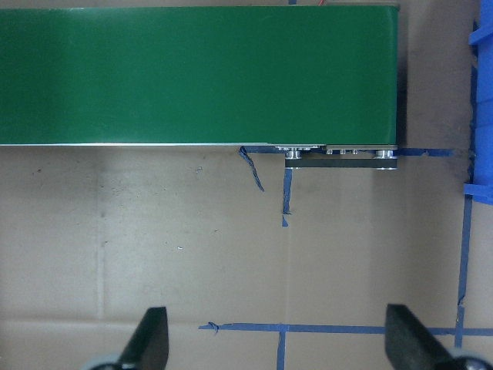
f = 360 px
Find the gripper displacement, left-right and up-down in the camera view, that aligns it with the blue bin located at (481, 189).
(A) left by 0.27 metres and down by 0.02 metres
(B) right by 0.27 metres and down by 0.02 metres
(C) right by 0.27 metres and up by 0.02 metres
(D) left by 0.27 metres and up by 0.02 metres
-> (C)
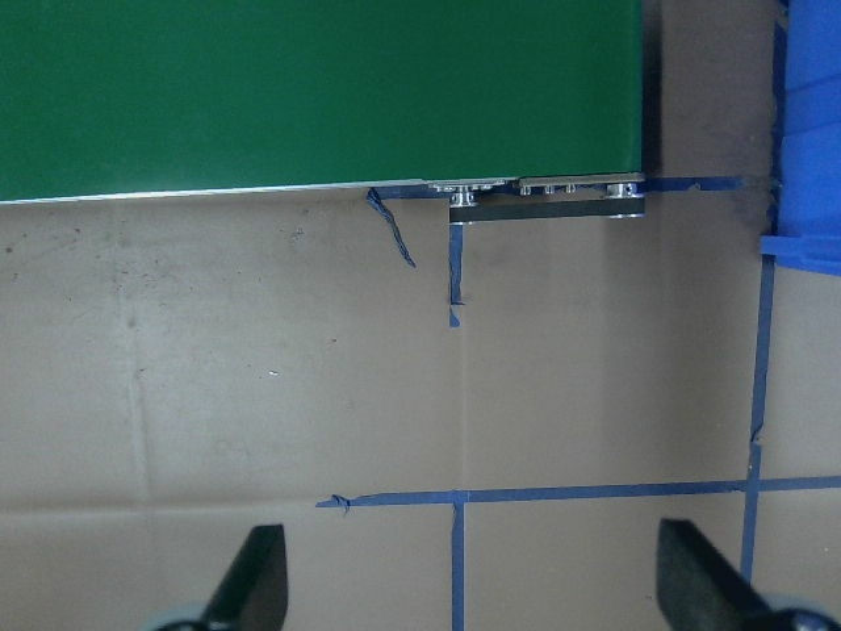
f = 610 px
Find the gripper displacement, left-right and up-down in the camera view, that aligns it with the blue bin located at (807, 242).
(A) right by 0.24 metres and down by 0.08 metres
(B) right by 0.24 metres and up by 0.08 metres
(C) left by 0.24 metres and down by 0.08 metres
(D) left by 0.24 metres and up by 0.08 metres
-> (B)
